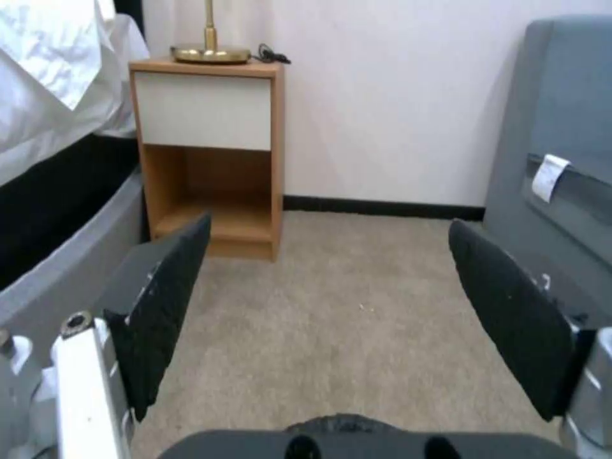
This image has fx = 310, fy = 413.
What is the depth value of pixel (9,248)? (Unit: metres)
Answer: 0.538 m.
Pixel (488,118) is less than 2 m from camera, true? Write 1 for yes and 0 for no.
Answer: 1
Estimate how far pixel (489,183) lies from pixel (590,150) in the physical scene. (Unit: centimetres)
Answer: The distance is about 31.0 cm.
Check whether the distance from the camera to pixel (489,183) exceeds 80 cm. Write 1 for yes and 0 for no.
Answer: 1
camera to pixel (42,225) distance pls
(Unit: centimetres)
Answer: Looks like 60.2 cm.
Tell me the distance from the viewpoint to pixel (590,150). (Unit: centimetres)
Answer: 98.4 cm from the camera.
